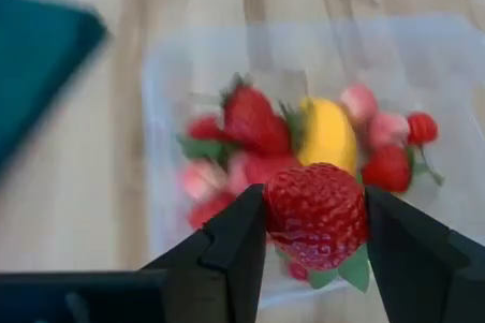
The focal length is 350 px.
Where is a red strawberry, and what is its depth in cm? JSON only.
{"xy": [313, 196], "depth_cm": 9.4}
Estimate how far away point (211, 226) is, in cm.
7.5
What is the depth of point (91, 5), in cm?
28.7
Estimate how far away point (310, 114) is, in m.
0.237
